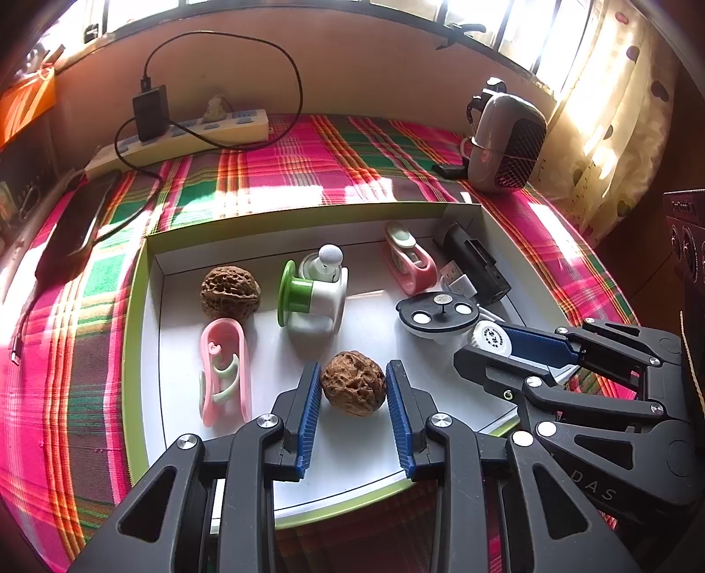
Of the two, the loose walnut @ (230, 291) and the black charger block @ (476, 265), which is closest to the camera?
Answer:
loose walnut
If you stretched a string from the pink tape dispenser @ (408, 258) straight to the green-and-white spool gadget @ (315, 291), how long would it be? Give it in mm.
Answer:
64
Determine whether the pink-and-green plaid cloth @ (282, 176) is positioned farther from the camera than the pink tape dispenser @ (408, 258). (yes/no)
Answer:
Yes.
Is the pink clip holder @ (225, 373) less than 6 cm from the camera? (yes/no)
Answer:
No.
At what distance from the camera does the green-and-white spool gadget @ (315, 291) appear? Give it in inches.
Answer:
5.0
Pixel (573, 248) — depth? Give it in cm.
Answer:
28.0
